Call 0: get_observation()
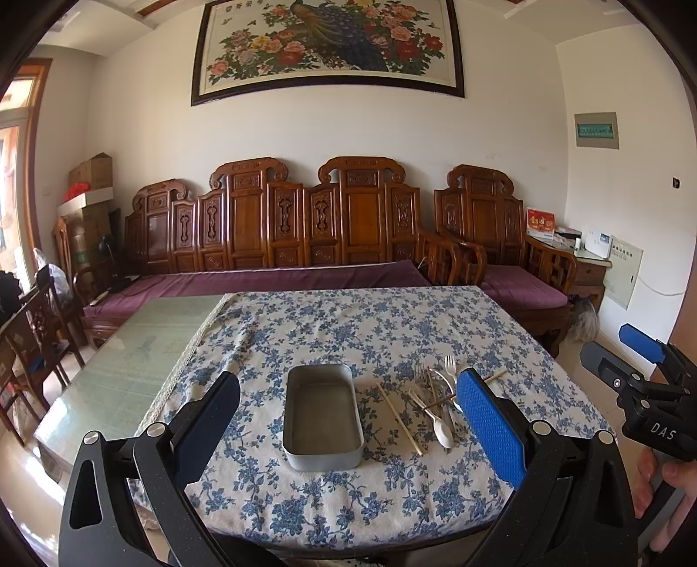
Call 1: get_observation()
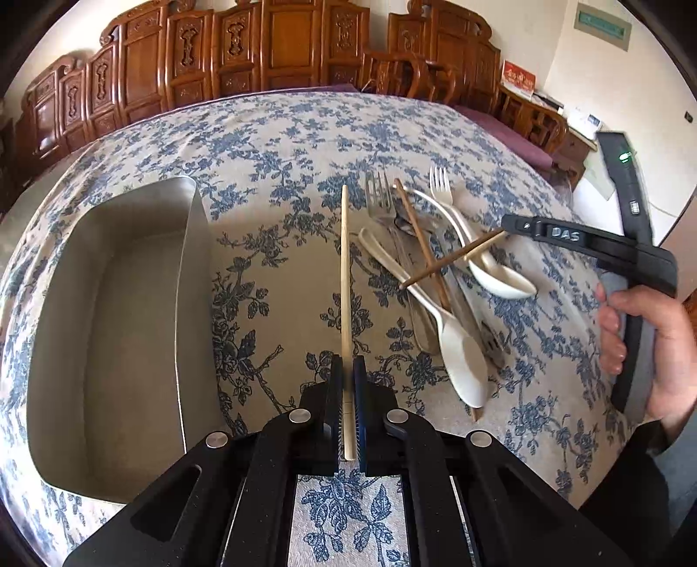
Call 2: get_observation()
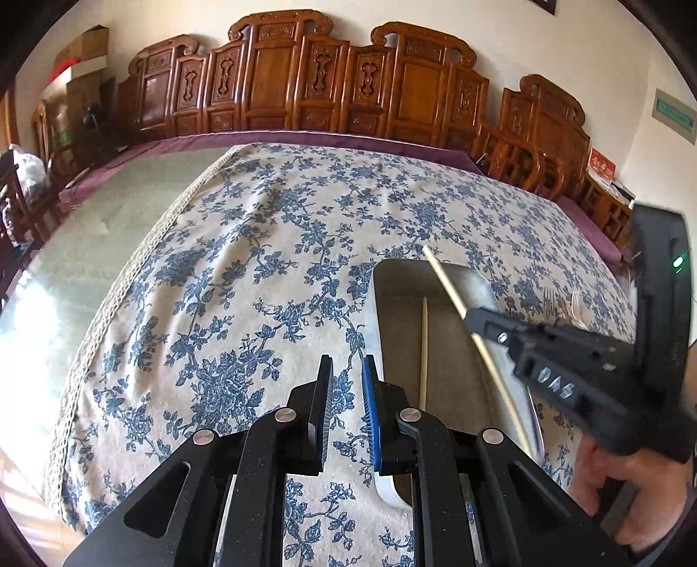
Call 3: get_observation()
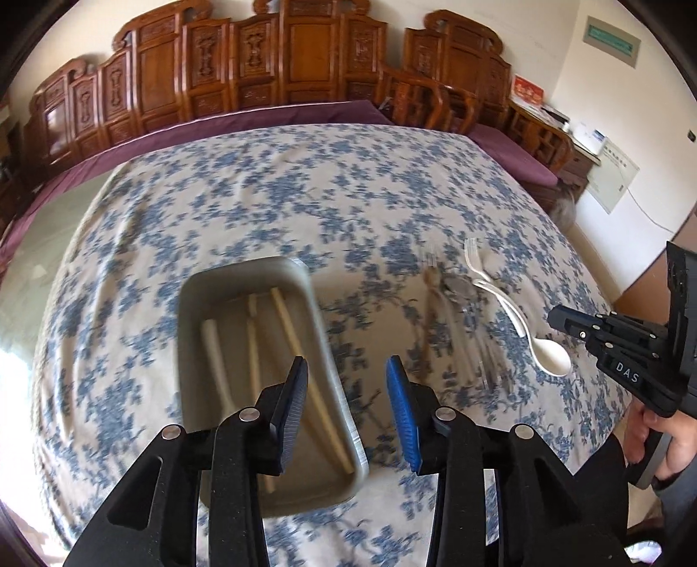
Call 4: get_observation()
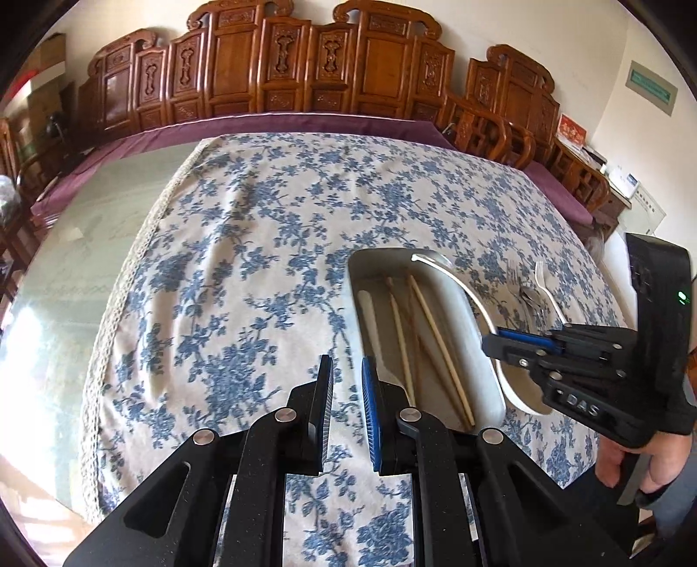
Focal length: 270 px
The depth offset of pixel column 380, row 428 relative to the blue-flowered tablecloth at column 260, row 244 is -26.8 centimetres.
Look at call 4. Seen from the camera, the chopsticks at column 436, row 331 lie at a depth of 29.2 centimetres.
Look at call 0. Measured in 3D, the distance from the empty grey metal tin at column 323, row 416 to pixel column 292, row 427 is 6.0 centimetres.
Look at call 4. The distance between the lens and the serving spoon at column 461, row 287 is 27.4 centimetres.
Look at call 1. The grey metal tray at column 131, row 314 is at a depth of 14.9 centimetres.
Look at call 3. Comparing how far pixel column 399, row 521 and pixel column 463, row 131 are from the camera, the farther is pixel column 463, row 131.
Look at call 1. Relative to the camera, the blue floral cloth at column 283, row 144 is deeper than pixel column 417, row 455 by 24.4 centimetres.
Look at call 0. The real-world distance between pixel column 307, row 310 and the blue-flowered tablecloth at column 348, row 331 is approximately 17.5 centimetres.
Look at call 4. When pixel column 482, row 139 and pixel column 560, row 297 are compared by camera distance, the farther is pixel column 482, row 139.
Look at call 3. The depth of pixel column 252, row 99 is 90.2 centimetres.
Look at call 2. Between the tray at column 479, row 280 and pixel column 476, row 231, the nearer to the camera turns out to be the tray at column 479, row 280.
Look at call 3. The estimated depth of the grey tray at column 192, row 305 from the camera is 22.2 centimetres.
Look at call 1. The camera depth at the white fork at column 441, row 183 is 28.4 centimetres.
